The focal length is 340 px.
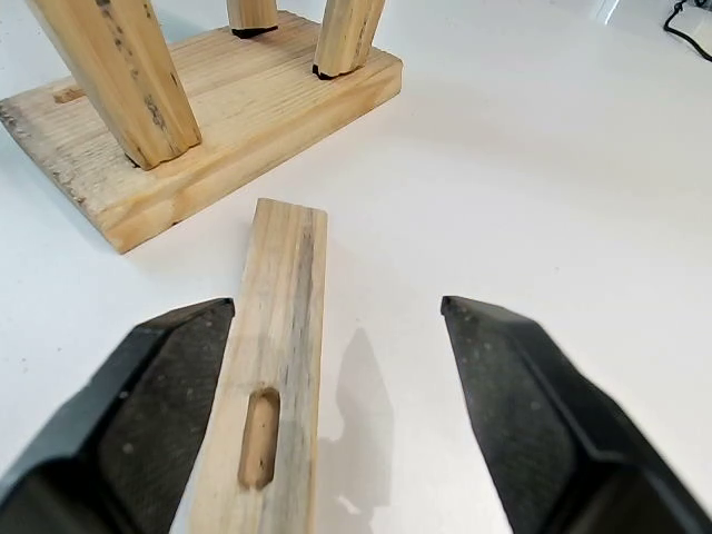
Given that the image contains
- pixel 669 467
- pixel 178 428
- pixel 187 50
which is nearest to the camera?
pixel 669 467

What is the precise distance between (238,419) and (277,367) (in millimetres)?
21

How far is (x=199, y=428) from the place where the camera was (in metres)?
0.08

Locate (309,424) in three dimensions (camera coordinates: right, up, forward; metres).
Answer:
(-0.012, -0.047, 0.114)

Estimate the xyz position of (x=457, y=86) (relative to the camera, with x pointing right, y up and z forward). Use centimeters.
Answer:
(9.2, 16.6, 28.0)

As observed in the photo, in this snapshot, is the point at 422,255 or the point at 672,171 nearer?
the point at 422,255

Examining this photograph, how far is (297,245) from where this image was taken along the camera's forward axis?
156mm

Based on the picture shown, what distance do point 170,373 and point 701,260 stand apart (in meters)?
0.26

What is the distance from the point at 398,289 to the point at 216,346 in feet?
0.31

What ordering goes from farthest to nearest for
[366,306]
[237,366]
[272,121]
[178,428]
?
[272,121] → [366,306] → [237,366] → [178,428]

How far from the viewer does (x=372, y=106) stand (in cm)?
25.1

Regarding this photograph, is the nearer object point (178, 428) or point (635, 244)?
point (178, 428)

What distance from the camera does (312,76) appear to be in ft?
0.76

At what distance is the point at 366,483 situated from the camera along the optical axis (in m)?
0.12

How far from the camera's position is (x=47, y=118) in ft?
0.62

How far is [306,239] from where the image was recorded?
0.16 metres

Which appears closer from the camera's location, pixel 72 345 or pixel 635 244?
pixel 72 345

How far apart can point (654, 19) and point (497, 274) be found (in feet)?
1.68

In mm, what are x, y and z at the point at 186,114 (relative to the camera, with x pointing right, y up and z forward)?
(-80, 86, 169)

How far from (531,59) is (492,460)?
376mm

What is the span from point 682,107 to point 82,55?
0.42m

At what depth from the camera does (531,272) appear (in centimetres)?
17.3

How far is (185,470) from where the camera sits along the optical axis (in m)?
0.07
